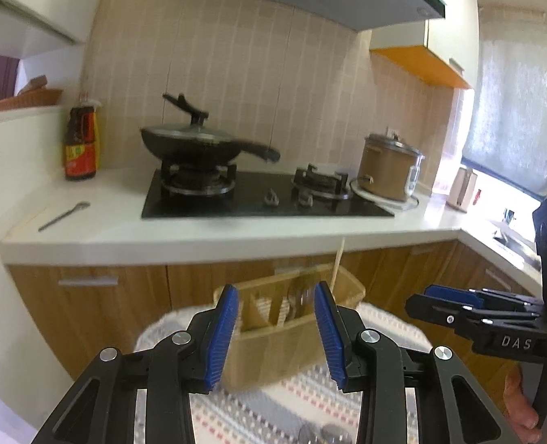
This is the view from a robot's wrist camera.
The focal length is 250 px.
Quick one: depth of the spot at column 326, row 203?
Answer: Close to 73.2 centimetres.
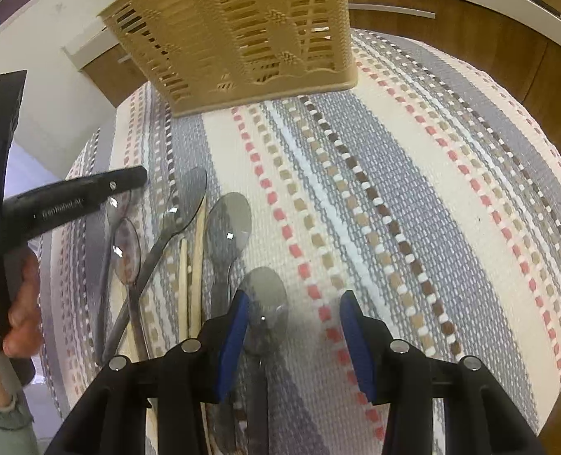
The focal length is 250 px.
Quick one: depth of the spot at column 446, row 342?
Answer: Close to 10.2 centimetres.
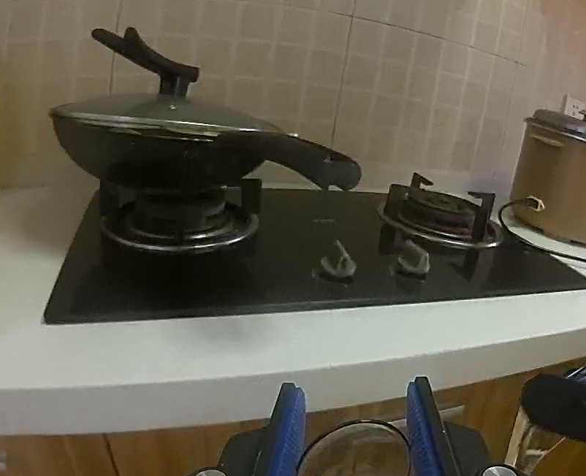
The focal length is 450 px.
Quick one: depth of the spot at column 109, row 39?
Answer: Close to 42.4 centimetres.
